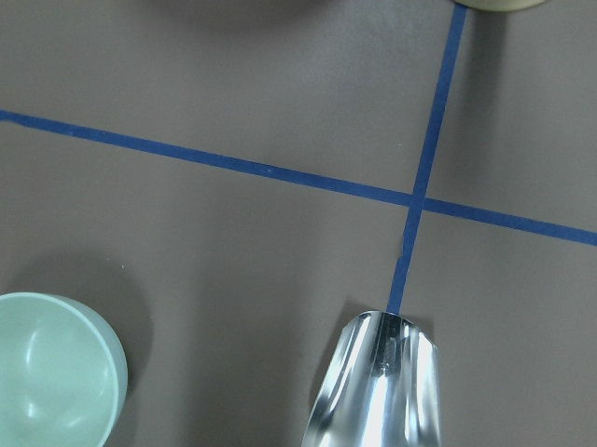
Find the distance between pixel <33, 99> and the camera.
Around 361 millimetres.
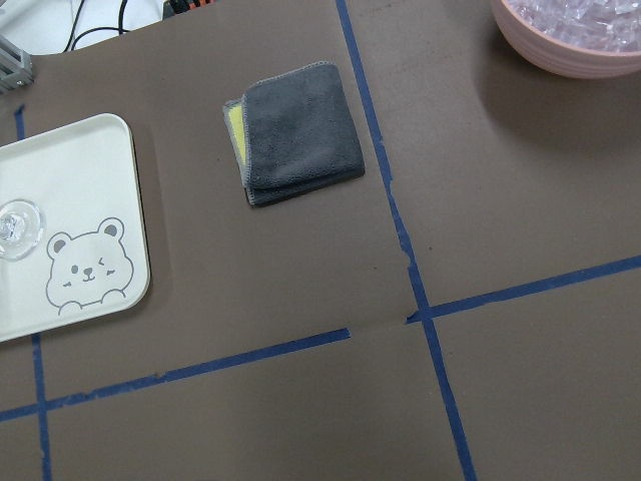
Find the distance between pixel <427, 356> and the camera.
Around 412 millimetres.
